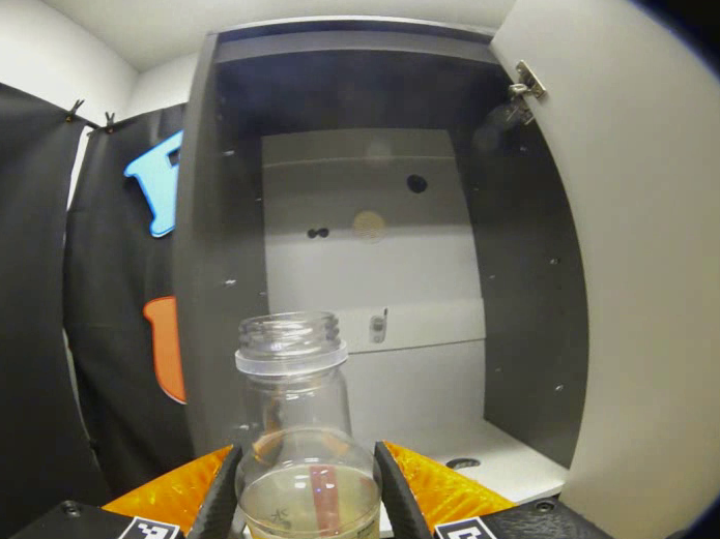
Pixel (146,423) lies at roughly 56.9 cm from the camera.
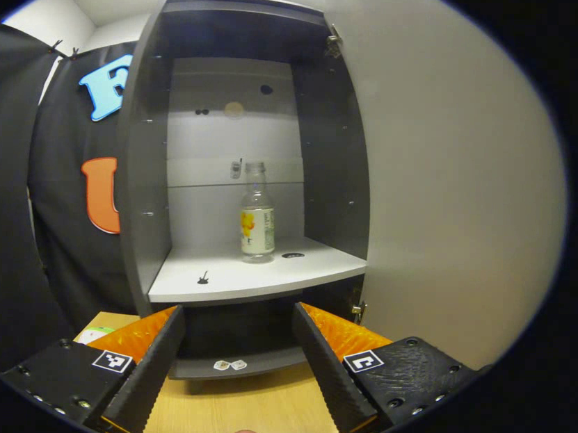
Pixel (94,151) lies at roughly 48.9 cm from the camera.
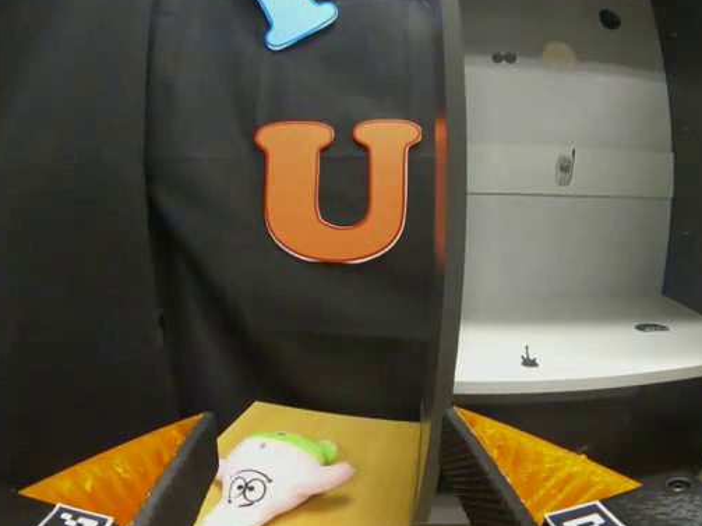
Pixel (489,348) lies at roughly 40.4 cm from the camera.
